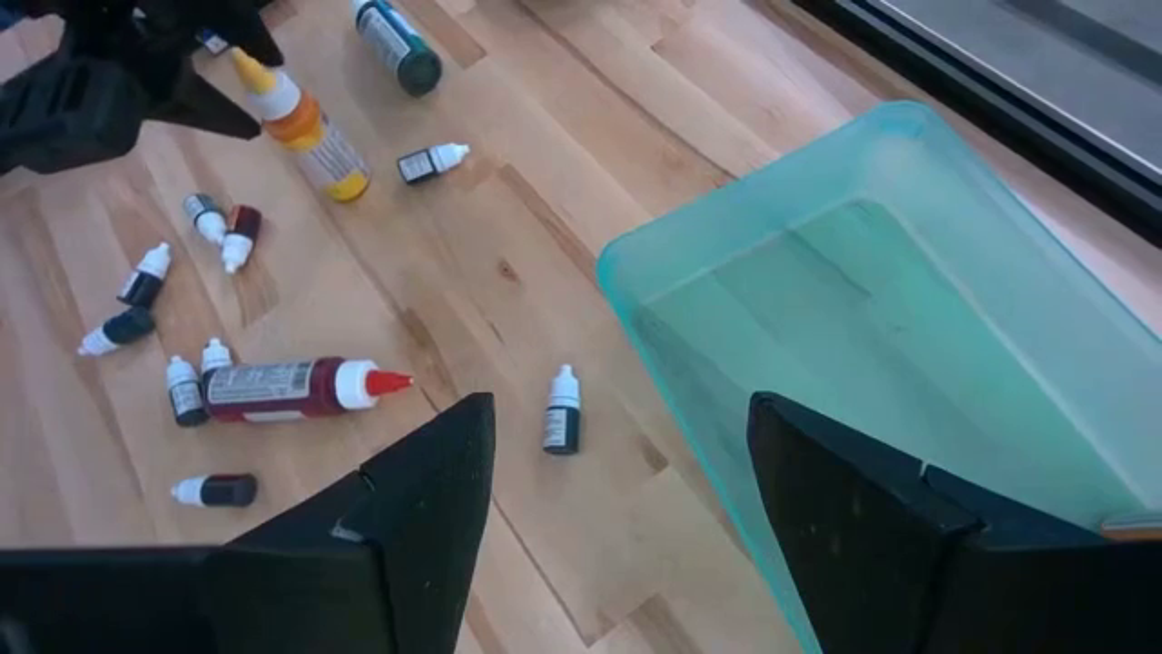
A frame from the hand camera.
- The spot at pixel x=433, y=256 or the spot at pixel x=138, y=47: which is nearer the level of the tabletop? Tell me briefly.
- The spot at pixel x=433, y=256 is lower.
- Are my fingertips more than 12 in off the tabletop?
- No.
